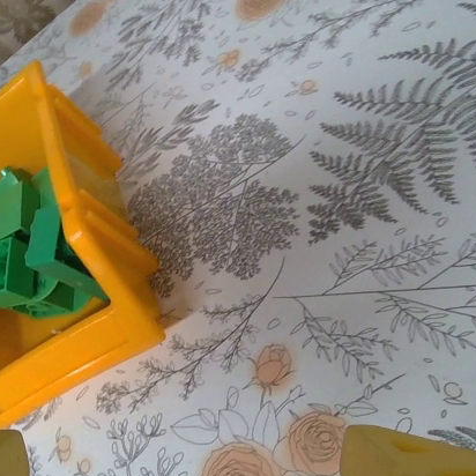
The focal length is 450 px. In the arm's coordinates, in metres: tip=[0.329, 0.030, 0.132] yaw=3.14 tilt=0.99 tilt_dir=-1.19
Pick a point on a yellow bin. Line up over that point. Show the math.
Yellow bin: at (84, 364)
Where the gripper would land: (327, 468)
Error right in the image ≈ -0.105 m
Error up in the image ≈ 0.052 m
Image right, in the arm's axes = (cos(yaw), sin(yaw)) = (cos(3.14), sin(3.14)) = (-1.000, 0.002)
Image up, in the arm's axes = (-sin(yaw), cos(yaw)) = (-0.002, -1.000)
Move = error right × image right + error up × image up = -0.105 × (-1.000, 0.002) + 0.052 × (-0.002, -1.000) = (0.105, -0.052) m
Goal = tip + move = (0.329, 0.030) + (0.105, -0.052) = (0.434, -0.022) m
Distance to move = √(0.105² + (-0.052)²) = 0.117 m
Lined up already (within 0.02 m)? 0.117 ≥ 0.02, so no
